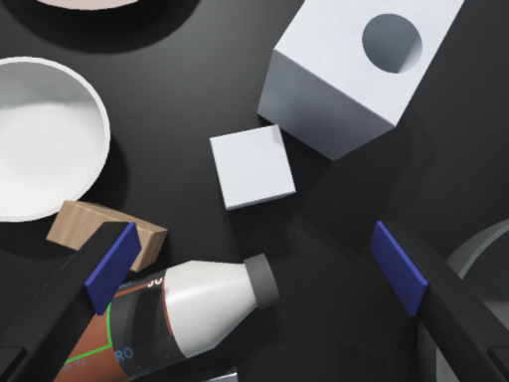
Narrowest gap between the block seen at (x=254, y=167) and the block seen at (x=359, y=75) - 0.015 m
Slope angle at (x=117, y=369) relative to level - 26 deg
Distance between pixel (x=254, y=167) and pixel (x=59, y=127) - 0.137 m
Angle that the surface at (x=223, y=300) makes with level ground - 24 deg
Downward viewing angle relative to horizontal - 82 deg
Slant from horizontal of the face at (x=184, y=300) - 23 deg
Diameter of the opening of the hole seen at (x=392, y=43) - 0.031 m
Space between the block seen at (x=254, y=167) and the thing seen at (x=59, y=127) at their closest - 0.061 m
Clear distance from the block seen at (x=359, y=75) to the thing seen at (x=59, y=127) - 0.095 m
